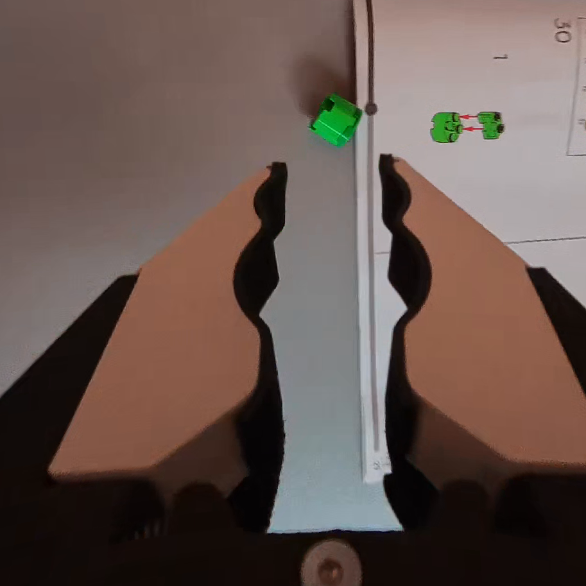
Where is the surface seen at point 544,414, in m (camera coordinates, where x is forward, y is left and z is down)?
(0.070, -0.034, 0.016)

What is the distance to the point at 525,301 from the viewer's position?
0.282ft

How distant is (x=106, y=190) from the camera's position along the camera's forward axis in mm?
179

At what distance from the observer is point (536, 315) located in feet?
0.273

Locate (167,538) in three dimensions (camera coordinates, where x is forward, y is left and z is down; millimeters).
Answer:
(60, 12, 24)

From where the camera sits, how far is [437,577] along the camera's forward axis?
2.11 inches

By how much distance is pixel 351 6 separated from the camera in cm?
17.1

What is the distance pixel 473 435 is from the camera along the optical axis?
0.224 ft

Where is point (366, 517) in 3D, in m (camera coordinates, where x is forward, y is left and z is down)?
(0.231, -0.033, 0.090)

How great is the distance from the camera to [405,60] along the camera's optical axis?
17.6 cm

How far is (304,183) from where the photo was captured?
0.187 meters

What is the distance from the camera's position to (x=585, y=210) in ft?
0.673
